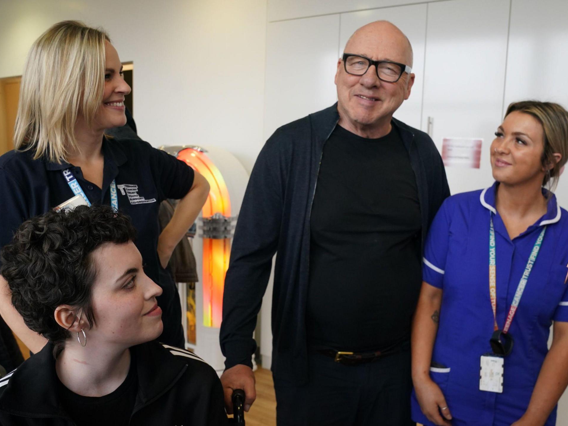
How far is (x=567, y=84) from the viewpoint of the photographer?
9.06 ft

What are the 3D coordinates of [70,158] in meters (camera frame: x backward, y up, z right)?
(-1.44, 0.16, -0.64)

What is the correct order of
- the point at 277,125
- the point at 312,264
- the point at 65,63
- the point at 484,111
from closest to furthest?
1. the point at 65,63
2. the point at 312,264
3. the point at 484,111
4. the point at 277,125

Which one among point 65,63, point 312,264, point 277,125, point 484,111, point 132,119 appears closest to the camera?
point 65,63

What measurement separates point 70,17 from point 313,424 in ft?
18.0

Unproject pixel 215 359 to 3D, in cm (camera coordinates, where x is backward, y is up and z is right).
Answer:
(-377, -116, -54)

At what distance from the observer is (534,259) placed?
1.52 m

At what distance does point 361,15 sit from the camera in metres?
3.36

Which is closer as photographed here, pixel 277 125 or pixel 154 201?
pixel 154 201

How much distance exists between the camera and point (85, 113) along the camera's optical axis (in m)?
1.40

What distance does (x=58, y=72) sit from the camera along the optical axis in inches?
52.9

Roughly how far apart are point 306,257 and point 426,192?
51 cm

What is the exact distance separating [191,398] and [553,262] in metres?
1.18

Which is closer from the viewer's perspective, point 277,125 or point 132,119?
point 132,119

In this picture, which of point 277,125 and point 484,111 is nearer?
point 484,111

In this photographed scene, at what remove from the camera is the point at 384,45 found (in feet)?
5.01

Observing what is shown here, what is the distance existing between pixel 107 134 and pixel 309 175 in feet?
3.10

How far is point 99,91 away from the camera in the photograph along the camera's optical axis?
1.40 metres

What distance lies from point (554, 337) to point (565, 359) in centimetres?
8

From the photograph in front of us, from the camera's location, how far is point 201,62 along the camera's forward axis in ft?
14.1

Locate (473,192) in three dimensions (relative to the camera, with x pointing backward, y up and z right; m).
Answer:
(-1.71, 0.07, 0.68)

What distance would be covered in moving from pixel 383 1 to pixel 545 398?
272cm

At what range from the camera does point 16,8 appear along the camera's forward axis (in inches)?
233
